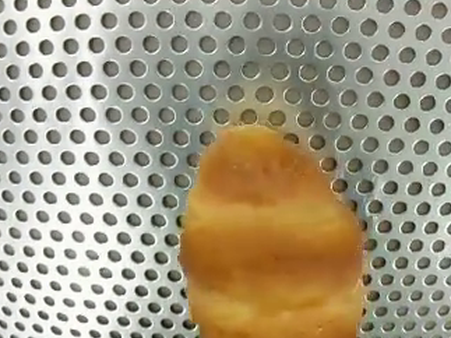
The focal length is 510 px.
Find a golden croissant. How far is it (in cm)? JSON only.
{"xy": [270, 257], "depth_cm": 10.5}
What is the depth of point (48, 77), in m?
0.138
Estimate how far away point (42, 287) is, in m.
0.169
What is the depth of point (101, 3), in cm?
13.0
